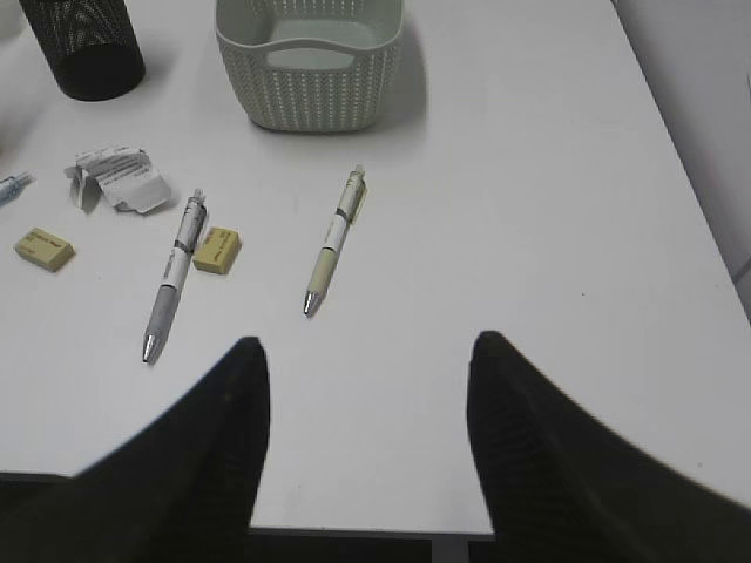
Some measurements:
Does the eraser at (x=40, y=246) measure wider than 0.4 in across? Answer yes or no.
yes
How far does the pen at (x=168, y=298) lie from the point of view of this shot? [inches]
approx. 15.0 in
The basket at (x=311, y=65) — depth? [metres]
approx. 0.460 m
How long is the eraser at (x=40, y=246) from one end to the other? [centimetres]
approx. 3.3 cm
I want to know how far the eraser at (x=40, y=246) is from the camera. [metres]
approx. 0.400 m
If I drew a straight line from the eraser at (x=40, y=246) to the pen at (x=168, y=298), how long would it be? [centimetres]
approx. 10.2 cm
